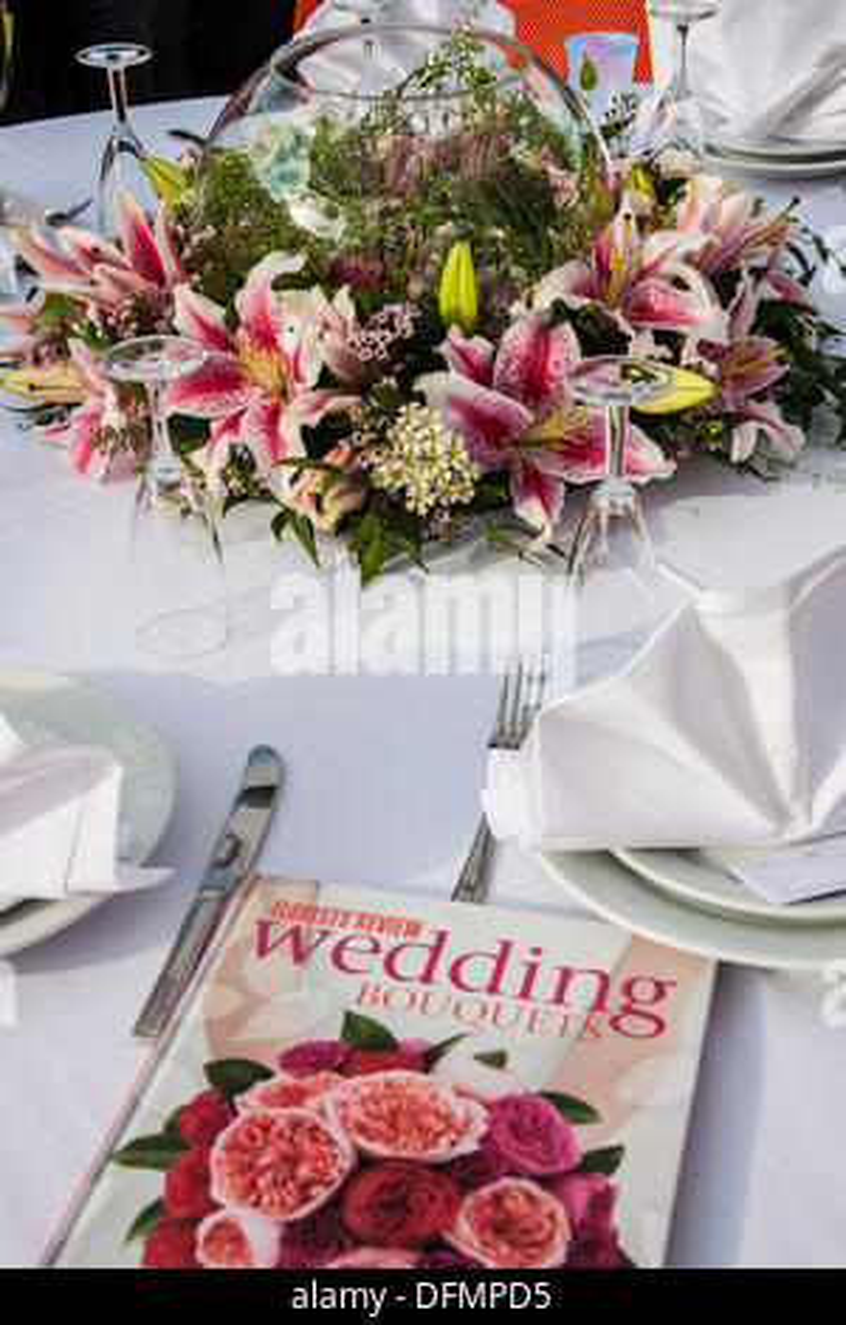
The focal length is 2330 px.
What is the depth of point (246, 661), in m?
1.297
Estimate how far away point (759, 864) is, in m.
1.084
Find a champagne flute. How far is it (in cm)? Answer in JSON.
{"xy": [170, 517], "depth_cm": 131.1}
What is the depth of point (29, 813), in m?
1.107
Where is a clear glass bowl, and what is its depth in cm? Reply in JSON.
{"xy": [401, 162], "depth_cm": 138.9}
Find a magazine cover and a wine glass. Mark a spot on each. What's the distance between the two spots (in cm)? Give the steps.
Magazine cover: at (401, 1098), depth: about 99.7 cm
Wine glass: at (613, 520), depth: about 137.2 cm
Gap across the image: about 29.6 cm
Depth gap = 137.2 - 99.7 = 37.5 cm
Straight-line distance = sqrt(gap across the image^2 + depth gap^2) = sqrt(29.6^2 + 37.5^2) = 47.8 cm
